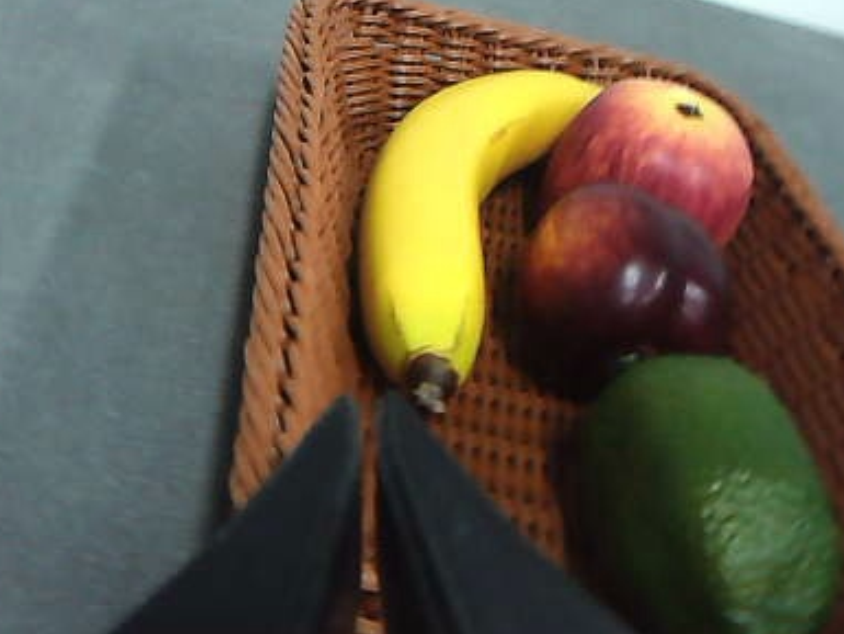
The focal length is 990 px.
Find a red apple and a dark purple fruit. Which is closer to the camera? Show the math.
Red apple: pixel (654, 152), depth ≈ 33.3 cm
Dark purple fruit: pixel (617, 284), depth ≈ 28.6 cm
Comparison: 28.6 < 33.3
Answer: dark purple fruit
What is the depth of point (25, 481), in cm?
24.2
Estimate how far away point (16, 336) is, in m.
0.279
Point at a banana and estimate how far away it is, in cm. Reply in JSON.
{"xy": [439, 218], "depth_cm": 29.8}
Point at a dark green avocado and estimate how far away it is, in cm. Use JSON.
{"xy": [709, 505], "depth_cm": 22.3}
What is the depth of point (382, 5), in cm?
39.7
